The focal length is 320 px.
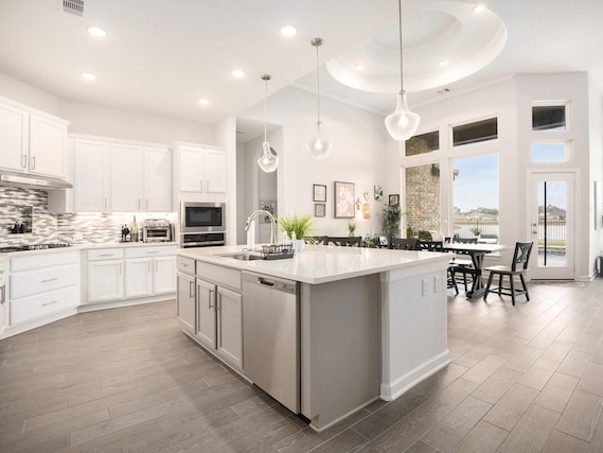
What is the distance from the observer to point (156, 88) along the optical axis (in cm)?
447

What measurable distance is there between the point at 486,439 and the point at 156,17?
4005 millimetres

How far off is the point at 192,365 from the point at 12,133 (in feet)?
11.1

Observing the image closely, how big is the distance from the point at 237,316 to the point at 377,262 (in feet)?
3.70

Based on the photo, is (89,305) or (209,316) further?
(89,305)

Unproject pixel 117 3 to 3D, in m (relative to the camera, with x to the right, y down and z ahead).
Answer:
(-1.54, -1.87, 2.74)

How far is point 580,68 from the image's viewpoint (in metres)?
5.86

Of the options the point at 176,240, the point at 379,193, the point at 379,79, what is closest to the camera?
the point at 176,240

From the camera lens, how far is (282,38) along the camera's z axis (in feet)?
10.8

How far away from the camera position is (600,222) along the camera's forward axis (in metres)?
7.16

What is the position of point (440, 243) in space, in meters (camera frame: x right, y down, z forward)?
(2.10, 0.26, 4.82)

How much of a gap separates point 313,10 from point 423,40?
11.4 ft

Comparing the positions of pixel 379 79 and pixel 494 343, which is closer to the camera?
pixel 494 343

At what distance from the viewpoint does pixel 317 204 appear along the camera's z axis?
686 centimetres

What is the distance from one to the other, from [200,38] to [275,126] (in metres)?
3.18

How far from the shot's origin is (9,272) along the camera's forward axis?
354 cm

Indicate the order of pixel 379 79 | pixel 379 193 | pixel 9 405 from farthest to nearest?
pixel 379 193 → pixel 379 79 → pixel 9 405

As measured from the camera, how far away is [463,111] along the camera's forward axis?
22.5ft

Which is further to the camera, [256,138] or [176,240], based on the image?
[256,138]

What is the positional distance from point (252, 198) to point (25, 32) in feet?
15.8

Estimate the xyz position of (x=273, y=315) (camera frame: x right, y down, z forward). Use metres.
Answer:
(-0.18, 0.58, 2.09)

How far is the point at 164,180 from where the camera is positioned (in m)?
5.34

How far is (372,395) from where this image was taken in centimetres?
214
